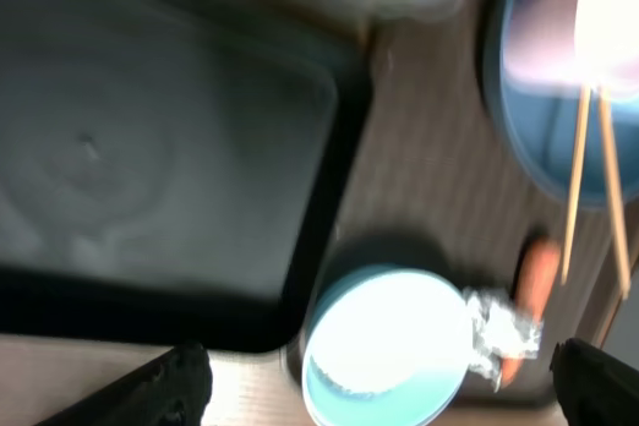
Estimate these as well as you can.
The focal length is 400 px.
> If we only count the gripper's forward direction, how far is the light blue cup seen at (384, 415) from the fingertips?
Approx. 12.8 cm.
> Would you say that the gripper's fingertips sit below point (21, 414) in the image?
No.
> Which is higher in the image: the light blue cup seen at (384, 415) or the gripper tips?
The gripper tips.
